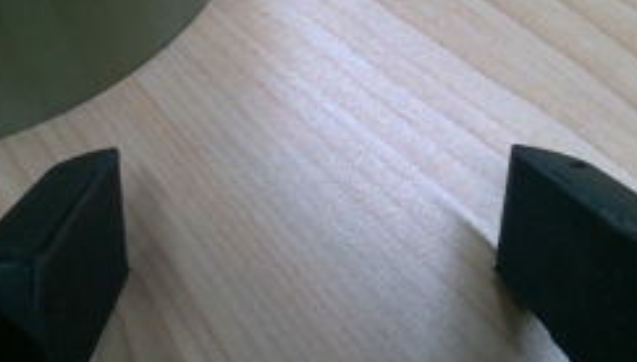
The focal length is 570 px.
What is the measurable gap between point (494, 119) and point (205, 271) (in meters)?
0.068

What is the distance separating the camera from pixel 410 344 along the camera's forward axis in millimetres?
102

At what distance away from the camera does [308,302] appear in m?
0.104

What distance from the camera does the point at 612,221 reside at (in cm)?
6.9

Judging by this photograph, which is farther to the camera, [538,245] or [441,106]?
[441,106]

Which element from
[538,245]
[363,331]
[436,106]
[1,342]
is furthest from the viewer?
[436,106]

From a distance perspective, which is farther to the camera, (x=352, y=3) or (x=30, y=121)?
(x=352, y=3)

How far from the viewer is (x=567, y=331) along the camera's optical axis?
7.8 centimetres

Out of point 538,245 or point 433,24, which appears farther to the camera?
point 433,24

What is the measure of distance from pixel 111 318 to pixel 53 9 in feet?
0.183

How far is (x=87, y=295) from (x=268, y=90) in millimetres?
65

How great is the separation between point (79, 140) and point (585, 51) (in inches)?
4.50

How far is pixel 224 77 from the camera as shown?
124mm

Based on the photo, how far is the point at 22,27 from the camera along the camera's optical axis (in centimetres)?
9.4

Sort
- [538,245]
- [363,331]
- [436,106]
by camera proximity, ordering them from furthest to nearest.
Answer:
[436,106] → [363,331] → [538,245]

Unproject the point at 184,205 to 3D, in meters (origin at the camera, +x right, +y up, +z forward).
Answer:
(-0.026, -0.005, 0.110)

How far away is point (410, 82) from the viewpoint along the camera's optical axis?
127 mm

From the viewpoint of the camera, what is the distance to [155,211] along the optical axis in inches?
4.30

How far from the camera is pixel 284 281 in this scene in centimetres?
10.5

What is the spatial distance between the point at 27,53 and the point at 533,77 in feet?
0.346

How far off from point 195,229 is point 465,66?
0.228 ft

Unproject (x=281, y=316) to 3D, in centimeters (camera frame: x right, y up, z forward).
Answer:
(-0.7, -2.4, 10.2)

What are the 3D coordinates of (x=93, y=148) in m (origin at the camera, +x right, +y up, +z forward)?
(-0.047, 0.007, 0.114)
